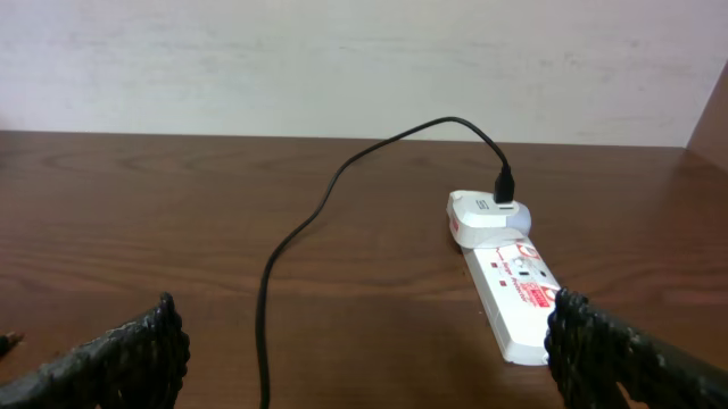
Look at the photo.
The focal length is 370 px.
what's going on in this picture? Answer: a black cable runs across a dark wooden surface and plugs into a white device with red markings, with dark gripper fingers at the bottom edges and a pale wall behind.
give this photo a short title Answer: black cable plugged into a white device
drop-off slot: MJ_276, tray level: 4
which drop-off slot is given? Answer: MJ_276
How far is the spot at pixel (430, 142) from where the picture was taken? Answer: 24.1 inches.
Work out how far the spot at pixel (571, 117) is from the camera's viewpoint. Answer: 23.6 inches.
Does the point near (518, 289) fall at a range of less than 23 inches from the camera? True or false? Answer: True.
